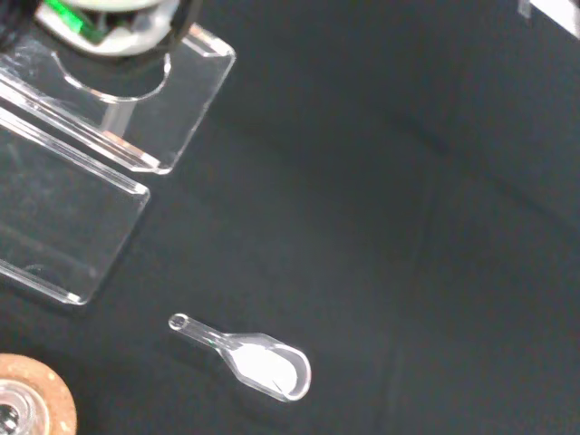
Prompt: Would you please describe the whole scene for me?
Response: A dark, mostly bare surface is seen from above, with a small transparent vessel holding something white near the bottom. Clear plastic-looking pieces are on the left, below part of a device with a green patch at the top left. A round tan, cork-like ring with a clear object in its middle is partly visible in the bottom left corner.

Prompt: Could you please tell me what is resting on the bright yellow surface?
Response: The surface is actually dark grey or black rather than yellow, and a small clear scoop-like vessel is among the things resting on it.

Prompt: I'd like the distance from the camera to the scoop at (249, 360).
Response: 0.384 m.

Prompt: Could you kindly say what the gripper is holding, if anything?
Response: Nothing that can be seen.

Prompt: How far from the camera would you say the spot at pixel (176, 88) is?
Response: 0.232 m.

